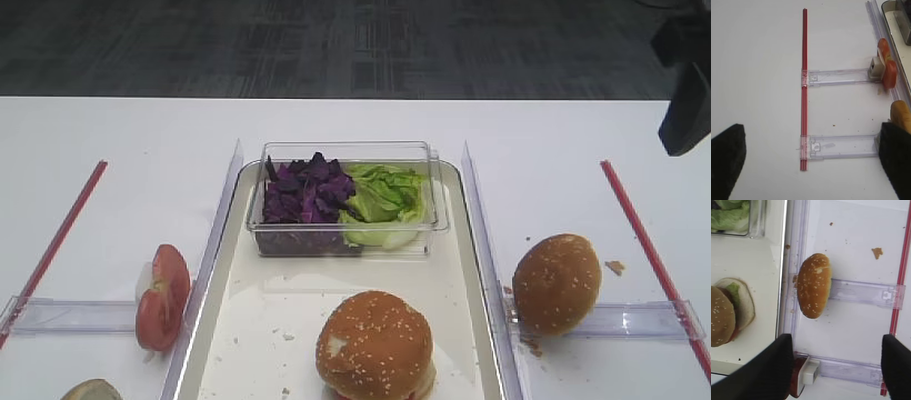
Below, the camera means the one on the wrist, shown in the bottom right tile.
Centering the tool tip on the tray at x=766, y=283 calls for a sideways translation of 11.8 cm left.
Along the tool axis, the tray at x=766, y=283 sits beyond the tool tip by 22.6 cm.
